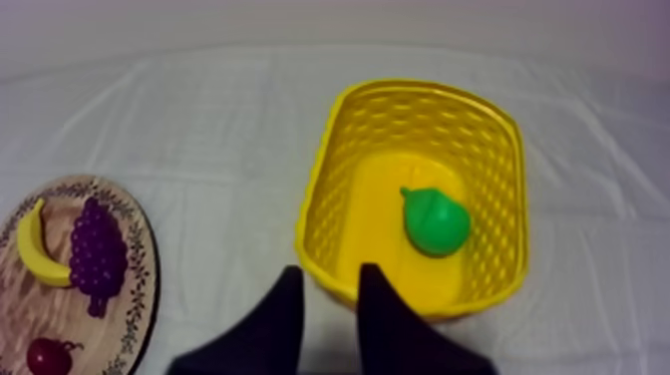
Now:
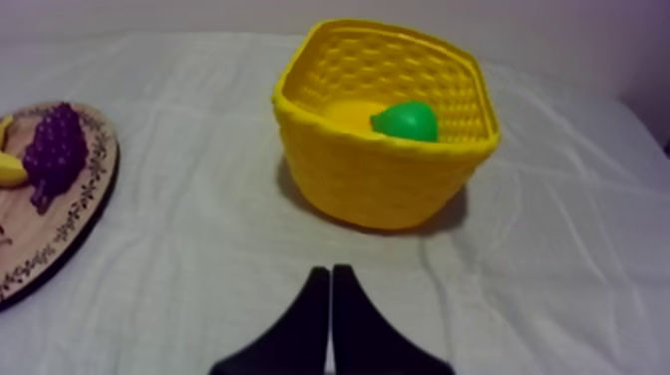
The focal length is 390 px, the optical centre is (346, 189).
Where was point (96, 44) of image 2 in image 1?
[107, 79]
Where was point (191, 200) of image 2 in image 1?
[235, 299]
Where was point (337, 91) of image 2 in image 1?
[368, 145]
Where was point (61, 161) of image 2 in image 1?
[105, 275]
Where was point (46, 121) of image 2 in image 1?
[78, 226]
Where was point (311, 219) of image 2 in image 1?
[347, 314]
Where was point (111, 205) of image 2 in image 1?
[162, 307]
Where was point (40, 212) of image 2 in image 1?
[99, 316]
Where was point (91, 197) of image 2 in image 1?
[142, 306]
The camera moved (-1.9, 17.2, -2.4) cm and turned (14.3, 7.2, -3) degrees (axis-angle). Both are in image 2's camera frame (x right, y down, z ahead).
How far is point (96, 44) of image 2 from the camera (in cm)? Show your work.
Same point in image 1: (107, 79)
Lens distortion: too large to triangulate
Estimated depth ≈ 51.9 cm
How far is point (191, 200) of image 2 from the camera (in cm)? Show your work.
Same point in image 1: (235, 299)
Lens distortion: too large to triangulate
Estimated depth ≈ 32.7 cm
